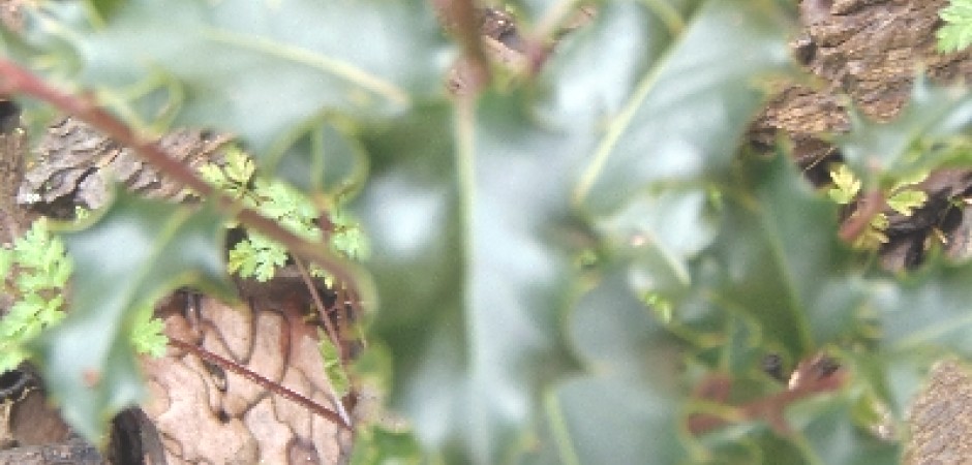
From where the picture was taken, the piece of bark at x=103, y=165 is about 42 centimeters away.
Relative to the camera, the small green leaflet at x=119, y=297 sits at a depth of 24 centimeters.
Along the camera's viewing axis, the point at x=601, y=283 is 25 centimeters out.
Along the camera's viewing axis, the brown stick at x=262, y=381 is 40 centimeters out.
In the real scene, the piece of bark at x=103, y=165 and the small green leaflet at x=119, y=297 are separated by 19 centimeters, point to point.
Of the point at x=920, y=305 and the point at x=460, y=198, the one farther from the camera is the point at x=920, y=305.
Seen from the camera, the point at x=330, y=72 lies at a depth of 24 centimeters.
